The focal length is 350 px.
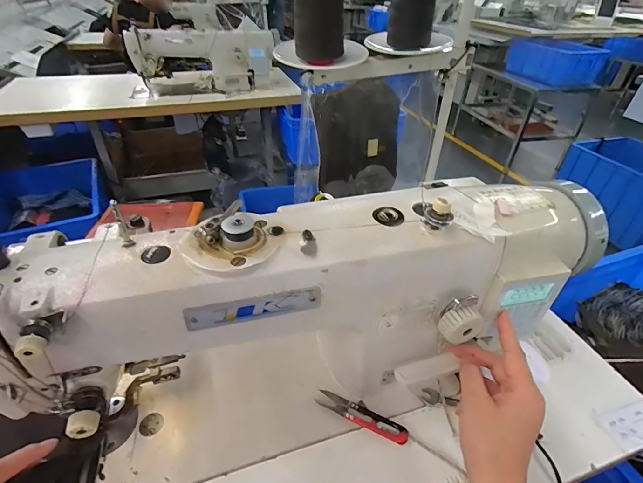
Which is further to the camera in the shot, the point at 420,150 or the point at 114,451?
the point at 420,150

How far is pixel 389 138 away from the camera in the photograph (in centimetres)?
60.2

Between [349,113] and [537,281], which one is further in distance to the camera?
[349,113]

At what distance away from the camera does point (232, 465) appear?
351mm

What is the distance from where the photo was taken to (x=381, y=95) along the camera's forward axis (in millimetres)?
562

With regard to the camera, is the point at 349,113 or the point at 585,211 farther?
the point at 349,113

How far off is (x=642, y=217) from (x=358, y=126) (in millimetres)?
1705

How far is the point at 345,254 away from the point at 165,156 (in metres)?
1.64

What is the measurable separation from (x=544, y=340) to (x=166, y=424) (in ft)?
1.61

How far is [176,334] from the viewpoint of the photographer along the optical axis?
271mm

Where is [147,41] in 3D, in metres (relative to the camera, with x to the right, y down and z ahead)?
(-0.650, -0.745, 1.285)

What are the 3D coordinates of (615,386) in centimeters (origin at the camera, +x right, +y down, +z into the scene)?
(35.9, 17.7, 42.1)

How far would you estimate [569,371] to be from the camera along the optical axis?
17.03 inches

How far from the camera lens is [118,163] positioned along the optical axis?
1737 mm

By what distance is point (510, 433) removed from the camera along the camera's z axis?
0.28 meters

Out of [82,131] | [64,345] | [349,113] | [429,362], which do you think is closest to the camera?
[64,345]

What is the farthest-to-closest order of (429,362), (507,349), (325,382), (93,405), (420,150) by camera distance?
1. (420,150)
2. (325,382)
3. (429,362)
4. (507,349)
5. (93,405)

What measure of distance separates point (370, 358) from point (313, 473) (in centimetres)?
12.9

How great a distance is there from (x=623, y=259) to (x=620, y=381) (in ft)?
1.43

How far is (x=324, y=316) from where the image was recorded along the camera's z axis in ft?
1.00

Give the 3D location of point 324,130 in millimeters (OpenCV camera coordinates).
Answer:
(6, -176, 548)

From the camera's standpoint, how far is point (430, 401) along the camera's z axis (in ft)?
1.34

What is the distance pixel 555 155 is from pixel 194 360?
8.493 ft
